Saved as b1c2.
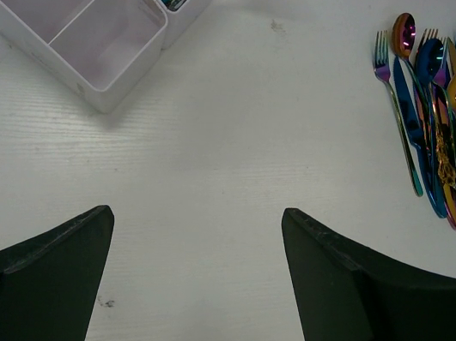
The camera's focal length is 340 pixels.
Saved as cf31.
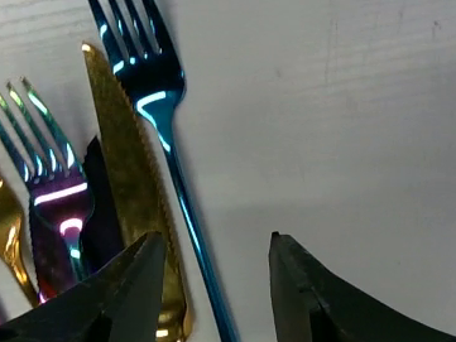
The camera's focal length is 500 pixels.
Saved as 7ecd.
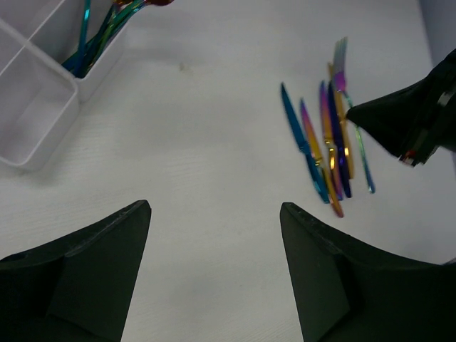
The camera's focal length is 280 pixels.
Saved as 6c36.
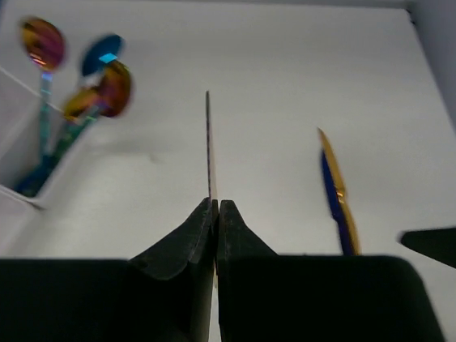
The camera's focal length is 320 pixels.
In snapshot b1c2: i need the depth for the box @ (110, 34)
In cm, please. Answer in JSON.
{"value_cm": 32.0}
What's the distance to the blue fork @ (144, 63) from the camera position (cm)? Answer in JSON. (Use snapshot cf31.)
{"value_cm": 17.4}
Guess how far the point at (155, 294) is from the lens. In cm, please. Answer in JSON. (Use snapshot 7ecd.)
{"value_cm": 34.4}
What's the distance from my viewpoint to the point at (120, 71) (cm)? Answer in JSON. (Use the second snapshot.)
{"value_cm": 17.4}
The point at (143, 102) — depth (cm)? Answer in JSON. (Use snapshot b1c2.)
{"value_cm": 34.5}
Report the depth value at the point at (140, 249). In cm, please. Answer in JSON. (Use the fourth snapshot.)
{"value_cm": 40.4}
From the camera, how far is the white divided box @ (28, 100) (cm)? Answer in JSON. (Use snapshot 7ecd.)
{"value_cm": 29.1}
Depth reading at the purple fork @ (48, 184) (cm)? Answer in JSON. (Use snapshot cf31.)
{"value_cm": 18.3}
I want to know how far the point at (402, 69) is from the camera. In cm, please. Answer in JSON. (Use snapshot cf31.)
{"value_cm": 17.5}
